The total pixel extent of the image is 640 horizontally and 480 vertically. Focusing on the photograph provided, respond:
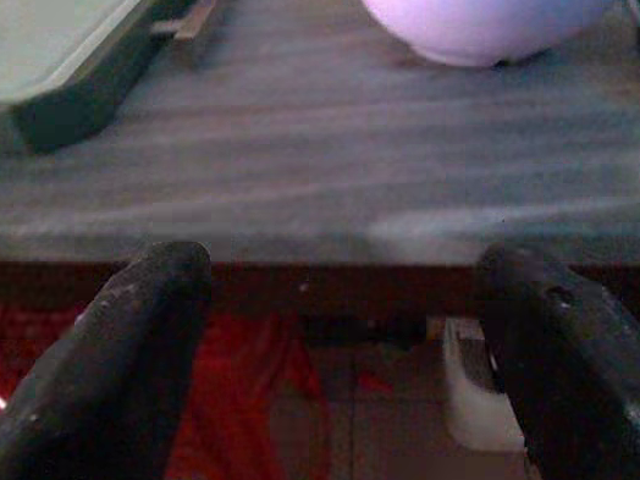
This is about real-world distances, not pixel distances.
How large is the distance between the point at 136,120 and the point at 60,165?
0.141ft

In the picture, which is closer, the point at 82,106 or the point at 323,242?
the point at 323,242

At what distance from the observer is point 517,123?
22.2cm

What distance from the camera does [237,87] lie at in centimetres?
26.0

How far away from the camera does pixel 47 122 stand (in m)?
0.217

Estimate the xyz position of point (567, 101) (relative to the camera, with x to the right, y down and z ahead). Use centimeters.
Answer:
(11.5, -6.4, 23.2)

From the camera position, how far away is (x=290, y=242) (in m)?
0.184

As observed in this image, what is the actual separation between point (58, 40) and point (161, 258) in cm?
24.5

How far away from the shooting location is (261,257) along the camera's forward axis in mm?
182

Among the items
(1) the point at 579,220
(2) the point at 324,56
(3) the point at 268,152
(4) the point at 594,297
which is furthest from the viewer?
(2) the point at 324,56

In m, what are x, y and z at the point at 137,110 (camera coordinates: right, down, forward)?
(-0.092, -0.065, 0.249)

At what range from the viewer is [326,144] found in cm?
22.0

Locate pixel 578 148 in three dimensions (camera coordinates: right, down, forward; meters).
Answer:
(0.108, -0.038, 0.208)

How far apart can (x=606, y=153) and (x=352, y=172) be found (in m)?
0.105

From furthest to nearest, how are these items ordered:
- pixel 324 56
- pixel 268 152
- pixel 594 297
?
pixel 324 56, pixel 268 152, pixel 594 297

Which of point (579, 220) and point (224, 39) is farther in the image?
point (224, 39)

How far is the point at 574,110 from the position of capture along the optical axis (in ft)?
0.745

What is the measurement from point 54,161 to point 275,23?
163 millimetres

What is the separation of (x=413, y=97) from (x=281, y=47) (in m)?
0.093

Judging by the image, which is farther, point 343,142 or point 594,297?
point 343,142

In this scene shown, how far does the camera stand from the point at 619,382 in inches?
2.47

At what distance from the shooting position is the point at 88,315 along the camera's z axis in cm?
6.9

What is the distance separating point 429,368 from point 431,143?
0.782 metres
